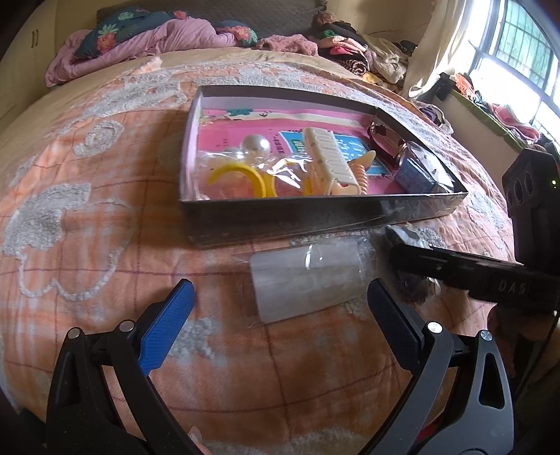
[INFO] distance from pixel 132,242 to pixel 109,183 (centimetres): 7.4
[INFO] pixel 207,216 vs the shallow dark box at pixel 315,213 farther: shallow dark box at pixel 315,213
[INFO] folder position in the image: folder not found
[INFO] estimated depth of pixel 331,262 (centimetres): 12.3
